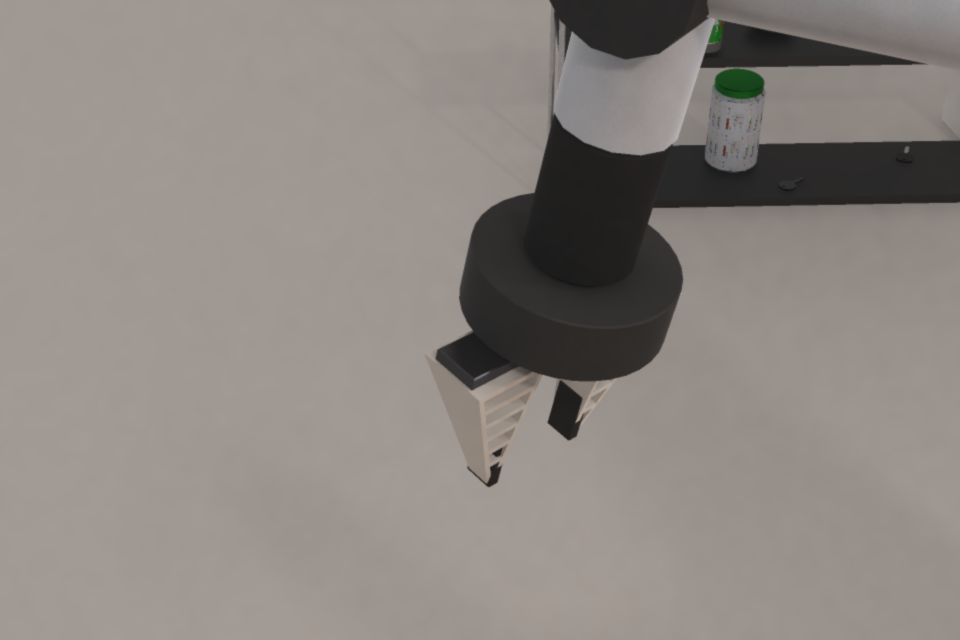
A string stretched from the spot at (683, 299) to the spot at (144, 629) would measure 0.93 m.
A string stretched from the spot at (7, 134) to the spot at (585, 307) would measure 2.22 m.
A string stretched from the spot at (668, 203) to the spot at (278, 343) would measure 0.69 m.
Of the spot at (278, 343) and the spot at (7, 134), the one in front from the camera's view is the spot at (278, 343).
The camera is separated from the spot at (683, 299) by 2.16 m.
